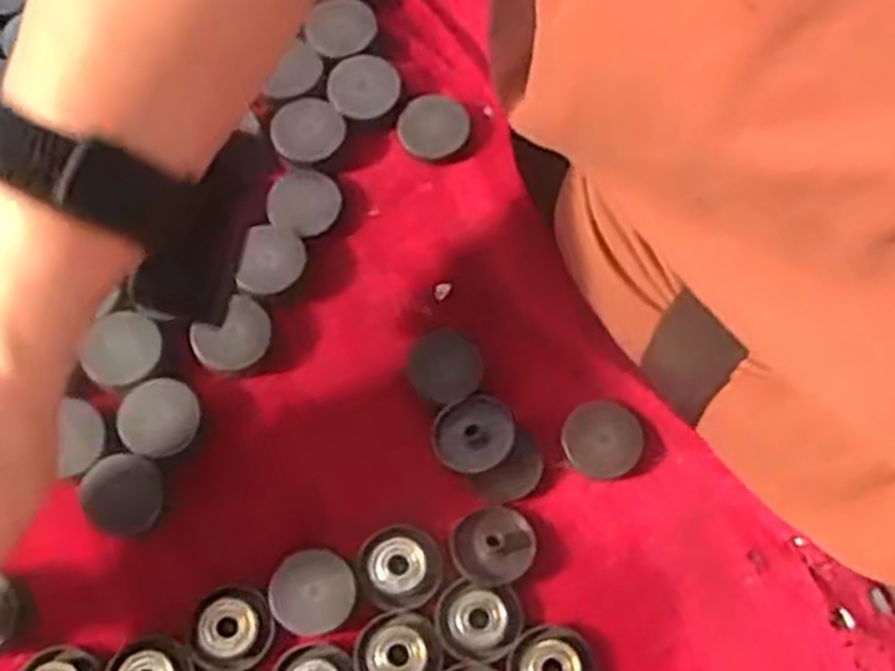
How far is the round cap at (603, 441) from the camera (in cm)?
39.4
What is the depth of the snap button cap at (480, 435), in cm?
39.2
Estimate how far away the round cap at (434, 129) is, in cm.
43.7
